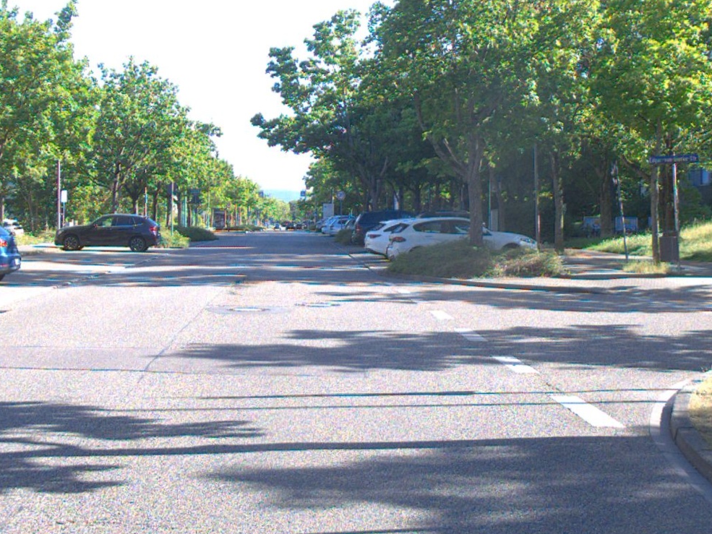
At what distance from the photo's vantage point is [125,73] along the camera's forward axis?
7466cm

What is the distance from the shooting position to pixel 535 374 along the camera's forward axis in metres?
11.5

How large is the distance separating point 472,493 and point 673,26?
27.0 meters

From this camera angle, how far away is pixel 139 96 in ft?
251

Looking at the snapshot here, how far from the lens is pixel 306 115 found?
6962cm

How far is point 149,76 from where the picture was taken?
252 ft

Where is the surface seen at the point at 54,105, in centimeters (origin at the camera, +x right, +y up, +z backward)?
(-1128, 578, -4323)

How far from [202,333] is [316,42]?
175 ft

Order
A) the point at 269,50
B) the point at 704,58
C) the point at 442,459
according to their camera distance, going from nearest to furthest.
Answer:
the point at 442,459
the point at 704,58
the point at 269,50

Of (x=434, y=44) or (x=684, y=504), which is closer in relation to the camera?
(x=684, y=504)

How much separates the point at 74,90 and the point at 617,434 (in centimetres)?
4048

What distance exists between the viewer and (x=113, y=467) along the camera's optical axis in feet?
23.4

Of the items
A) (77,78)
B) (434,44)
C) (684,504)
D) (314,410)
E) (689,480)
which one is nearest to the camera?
(684,504)

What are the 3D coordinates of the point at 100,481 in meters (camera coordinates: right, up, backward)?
(-1.48, -1.18, -6.78)

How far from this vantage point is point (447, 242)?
33.4 m

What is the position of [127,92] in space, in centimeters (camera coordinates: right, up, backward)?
(-1535, 1120, -7759)

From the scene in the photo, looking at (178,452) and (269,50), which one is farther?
(269,50)

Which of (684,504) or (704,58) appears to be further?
(704,58)

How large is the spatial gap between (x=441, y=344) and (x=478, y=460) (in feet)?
21.6

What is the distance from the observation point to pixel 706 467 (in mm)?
7284

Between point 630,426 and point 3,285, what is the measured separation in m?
19.2

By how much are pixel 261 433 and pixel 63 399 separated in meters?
2.24

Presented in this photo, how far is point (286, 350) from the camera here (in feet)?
43.6
